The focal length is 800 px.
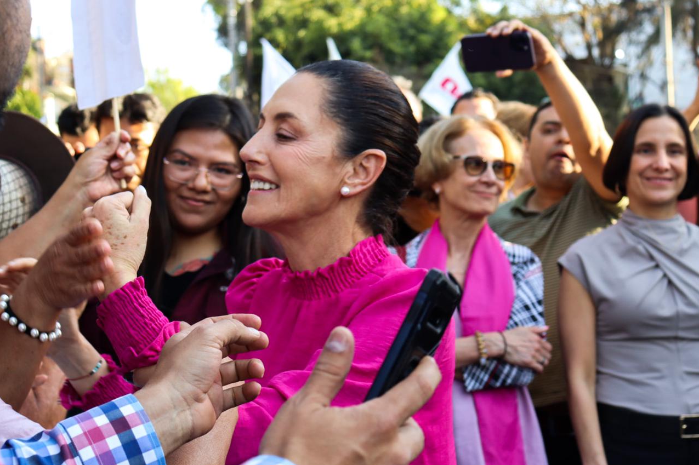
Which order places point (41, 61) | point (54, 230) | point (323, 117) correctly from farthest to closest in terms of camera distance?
point (41, 61) > point (54, 230) > point (323, 117)

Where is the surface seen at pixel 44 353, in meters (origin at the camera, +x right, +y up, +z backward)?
(-0.84, -0.34, -2.20)

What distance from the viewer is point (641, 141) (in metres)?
3.73

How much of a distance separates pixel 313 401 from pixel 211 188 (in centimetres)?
216

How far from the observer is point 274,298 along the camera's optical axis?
236 centimetres

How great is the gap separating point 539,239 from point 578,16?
88.1 ft

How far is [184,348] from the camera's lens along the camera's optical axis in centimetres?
158

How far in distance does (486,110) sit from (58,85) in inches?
1595

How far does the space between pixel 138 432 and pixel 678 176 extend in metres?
3.01

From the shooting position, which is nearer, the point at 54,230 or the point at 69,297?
the point at 69,297

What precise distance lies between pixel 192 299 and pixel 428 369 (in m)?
1.93

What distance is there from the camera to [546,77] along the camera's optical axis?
3768 millimetres

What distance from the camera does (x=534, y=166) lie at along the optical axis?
4.28 meters

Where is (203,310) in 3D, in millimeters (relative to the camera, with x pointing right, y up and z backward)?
(-568, -303, -3098)

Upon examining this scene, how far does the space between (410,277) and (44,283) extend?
0.94 metres

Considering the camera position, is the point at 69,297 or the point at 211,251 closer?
the point at 69,297

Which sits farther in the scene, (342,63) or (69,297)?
(342,63)

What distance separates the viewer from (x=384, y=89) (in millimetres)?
2303

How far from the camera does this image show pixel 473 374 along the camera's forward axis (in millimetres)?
3353

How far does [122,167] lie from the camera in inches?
113

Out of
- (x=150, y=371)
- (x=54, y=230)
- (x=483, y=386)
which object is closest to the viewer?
(x=150, y=371)

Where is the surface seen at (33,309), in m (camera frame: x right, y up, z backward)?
(-0.83, -0.20, -2.10)

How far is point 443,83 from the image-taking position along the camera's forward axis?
7934 millimetres
